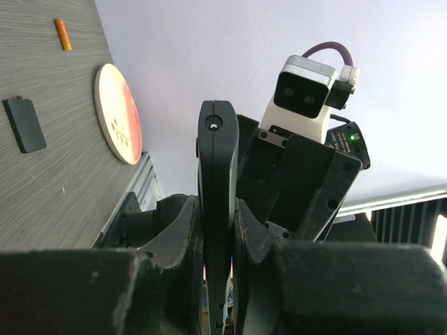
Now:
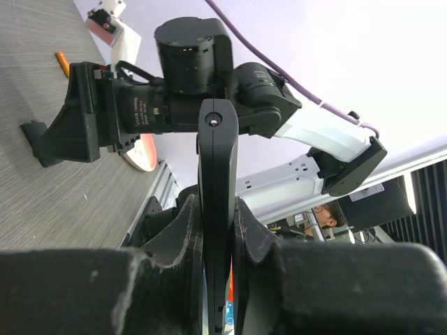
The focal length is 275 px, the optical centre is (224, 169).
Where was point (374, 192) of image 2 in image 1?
[345, 220]
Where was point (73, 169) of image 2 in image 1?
[55, 157]
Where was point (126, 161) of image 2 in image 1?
[110, 151]
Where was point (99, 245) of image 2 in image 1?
[71, 245]
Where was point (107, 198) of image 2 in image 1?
[85, 192]
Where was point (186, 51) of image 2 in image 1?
moved
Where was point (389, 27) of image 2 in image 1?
[395, 68]
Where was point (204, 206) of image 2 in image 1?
on the gripper
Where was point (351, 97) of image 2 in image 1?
hidden
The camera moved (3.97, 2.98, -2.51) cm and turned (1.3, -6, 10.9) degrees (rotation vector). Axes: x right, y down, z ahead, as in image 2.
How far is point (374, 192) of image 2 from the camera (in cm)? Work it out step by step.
Same point in image 1: (345, 220)
Lens distortion: small
Without the rotation = (345, 220) rotated by (-1.3, 6, -10.9) degrees = (390, 201)
Shift in x = 390 − 374 = 16 px
Pixels from centre = 390 − 224 = 166 px
Depth = (focal length × move right − pixels from centre × move ahead) ÷ shift = (275 × 3.97 − 166 × (-2.51)) ÷ 16 = (1091.75 − (-416.66)) ÷ 16 = 1508.41 ÷ 16 = 94.3 cm
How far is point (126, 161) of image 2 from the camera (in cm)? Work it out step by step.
Same point in image 1: (110, 151)
Lens distortion: small
Without the rotation = (110, 151) rotated by (-1.3, 6, -10.9) degrees = (142, 176)
Shift in x = 142 − 126 = 16 px
Pixels from centre = 142 − 224 = -82 px
Depth = (focal length × move right − pixels from centre × move ahead) ÷ shift = (275 × 3.97 − (-82) × (-2.51)) ÷ 16 = (1091.75 − 205.82) ÷ 16 = 885.93 ÷ 16 = 55.4 cm
